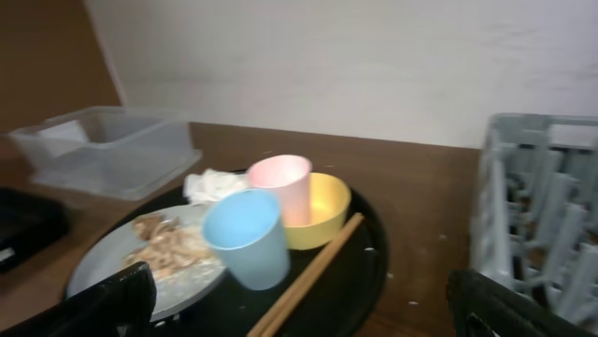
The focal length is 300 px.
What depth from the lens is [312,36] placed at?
0.61 m

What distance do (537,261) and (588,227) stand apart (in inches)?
3.57

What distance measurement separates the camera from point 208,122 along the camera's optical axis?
0.87m

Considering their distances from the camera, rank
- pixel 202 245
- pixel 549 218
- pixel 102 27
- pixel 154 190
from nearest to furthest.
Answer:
1. pixel 549 218
2. pixel 202 245
3. pixel 154 190
4. pixel 102 27

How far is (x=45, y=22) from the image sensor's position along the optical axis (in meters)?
0.81

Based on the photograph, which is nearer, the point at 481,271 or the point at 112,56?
the point at 481,271

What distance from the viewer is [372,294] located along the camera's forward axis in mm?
292

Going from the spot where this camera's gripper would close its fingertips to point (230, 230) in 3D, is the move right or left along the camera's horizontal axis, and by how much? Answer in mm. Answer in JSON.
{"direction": "left", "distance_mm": 68}

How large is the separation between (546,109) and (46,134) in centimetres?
95.3

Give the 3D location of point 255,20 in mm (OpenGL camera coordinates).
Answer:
(-88, 318, -654)

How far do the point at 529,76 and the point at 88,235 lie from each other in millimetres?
716

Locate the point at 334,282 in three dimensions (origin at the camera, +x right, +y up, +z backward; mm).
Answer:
(39, -120, -316)

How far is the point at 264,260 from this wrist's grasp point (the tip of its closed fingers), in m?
0.20

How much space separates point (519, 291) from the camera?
0.27 meters

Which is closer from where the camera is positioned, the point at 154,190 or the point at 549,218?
the point at 549,218

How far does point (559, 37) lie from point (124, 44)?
101.2 cm

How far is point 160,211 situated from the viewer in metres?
0.43

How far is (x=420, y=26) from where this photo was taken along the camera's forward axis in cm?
51.4

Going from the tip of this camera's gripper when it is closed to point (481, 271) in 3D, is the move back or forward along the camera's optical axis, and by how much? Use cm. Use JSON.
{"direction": "forward", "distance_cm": 12.7}

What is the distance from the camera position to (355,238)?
1.214ft

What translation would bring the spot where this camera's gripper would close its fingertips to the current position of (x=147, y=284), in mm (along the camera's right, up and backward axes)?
(-45, 0, 4)

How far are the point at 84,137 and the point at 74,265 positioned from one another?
44.4 cm

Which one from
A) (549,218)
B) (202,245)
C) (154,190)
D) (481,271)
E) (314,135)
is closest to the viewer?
(481,271)

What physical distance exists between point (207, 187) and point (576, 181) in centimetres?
50.0

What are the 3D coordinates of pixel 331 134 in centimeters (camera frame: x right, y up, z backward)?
(8.0, 7.5, -69.3)

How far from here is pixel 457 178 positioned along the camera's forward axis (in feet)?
1.56

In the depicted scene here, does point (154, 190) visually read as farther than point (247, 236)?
Yes
